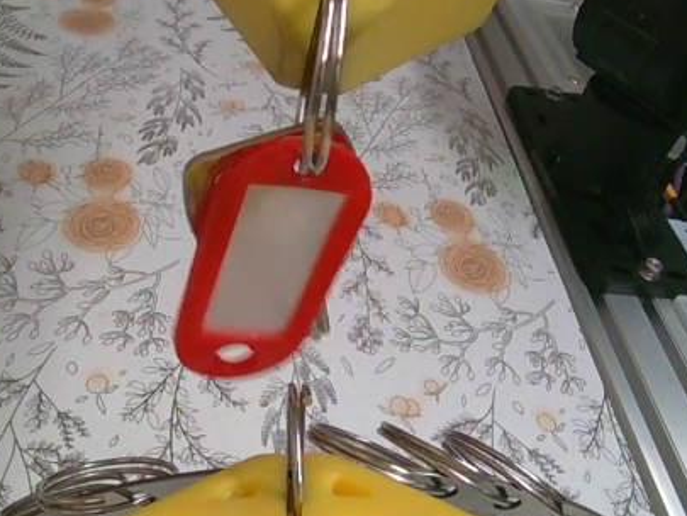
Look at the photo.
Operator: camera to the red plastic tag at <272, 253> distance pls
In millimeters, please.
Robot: 90
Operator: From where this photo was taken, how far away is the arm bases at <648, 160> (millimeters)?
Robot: 410
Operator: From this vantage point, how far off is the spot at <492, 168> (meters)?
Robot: 0.447
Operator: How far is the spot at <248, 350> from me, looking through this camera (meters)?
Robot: 0.101
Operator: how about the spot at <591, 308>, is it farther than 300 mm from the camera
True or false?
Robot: true
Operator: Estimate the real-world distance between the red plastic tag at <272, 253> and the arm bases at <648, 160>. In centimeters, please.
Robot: 37.7
